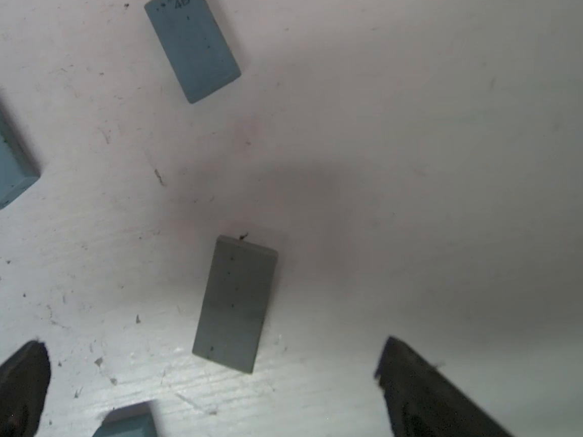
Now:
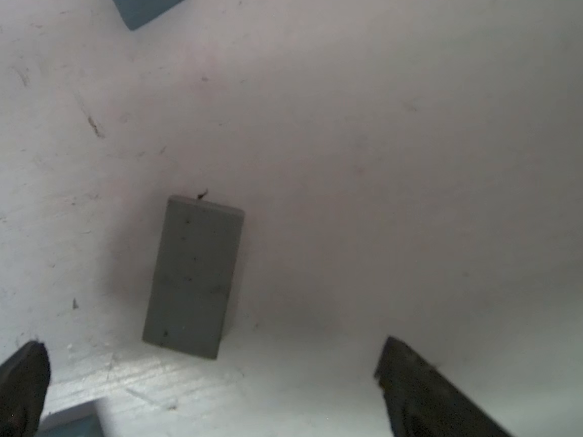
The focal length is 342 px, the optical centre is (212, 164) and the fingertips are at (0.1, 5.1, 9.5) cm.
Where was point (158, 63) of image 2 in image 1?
[211, 129]
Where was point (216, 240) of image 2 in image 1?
[254, 274]
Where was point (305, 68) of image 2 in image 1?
[330, 137]
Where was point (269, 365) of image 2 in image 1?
[296, 382]
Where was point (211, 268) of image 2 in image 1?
[249, 297]
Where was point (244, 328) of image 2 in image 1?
[275, 349]
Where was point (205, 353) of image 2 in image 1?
[243, 368]
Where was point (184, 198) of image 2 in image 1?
[229, 239]
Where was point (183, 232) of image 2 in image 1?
[228, 267]
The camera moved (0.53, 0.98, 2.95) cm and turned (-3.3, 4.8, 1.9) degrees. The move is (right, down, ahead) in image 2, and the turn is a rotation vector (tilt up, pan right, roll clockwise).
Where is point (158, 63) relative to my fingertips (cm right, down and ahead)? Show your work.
In image 1: (211, 129)
Lens distortion: small, but non-square pixels can throw off triangulation
Depth ~ 11.8 cm
Right of the camera ~ -1.9 cm
Down from the camera ~ -3.3 cm
Offset = (right, down, depth) - fingertips = (-1.9, -3.3, 11.8) - (0.1, 5.1, 9.5) = (-2.0, -8.4, 2.3) cm
Between the fingers? no
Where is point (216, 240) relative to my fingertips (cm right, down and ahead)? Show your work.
In image 1: (254, 274)
Lens distortion: small
Corrected for the turn = (254, 274) rotated by (3.3, -4.8, -1.9) degrees = (228, 251)
Disparity in x = 228 - 216 = 12 px
Pixels from centre = 228 - 212 = 16 px
Depth = (focal length * move right - pixels from centre * move ahead) / disparity = (342 * 0.53 - 16 * 2.95) / 12 = (181.26 - 47.2) / 12 = 134.06 / 12 = 11.2 cm
Right of the camera ~ 0.1 cm
Down from the camera ~ 2.3 cm
Offset = (right, down, depth) - fingertips = (0.1, 2.3, 11.2) - (0.1, 5.1, 9.5) = (0.0, -2.8, 1.7) cm
Between the fingers? no
